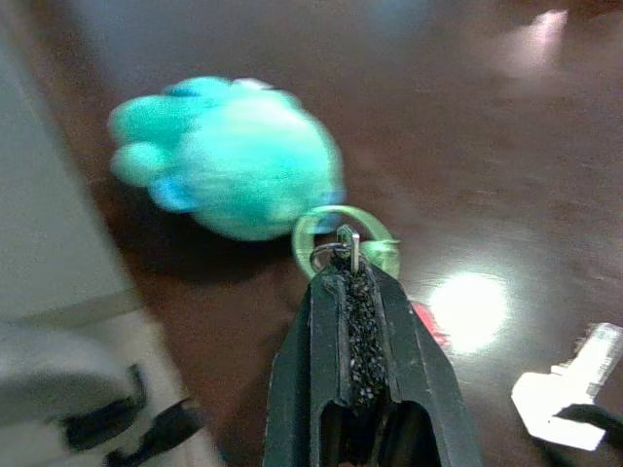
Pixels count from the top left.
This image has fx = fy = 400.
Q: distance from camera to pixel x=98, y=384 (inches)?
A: Approximately 18.0 inches.
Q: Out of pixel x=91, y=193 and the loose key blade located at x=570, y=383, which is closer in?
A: The loose key blade located at x=570, y=383 is closer.
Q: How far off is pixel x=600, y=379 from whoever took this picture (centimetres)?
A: I'd say 14.2 centimetres.
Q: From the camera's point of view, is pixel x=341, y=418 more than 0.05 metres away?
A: Yes.
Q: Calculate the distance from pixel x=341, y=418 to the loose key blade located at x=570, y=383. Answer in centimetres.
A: Straight line: 11.8 centimetres.
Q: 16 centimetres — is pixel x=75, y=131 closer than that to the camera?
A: No.
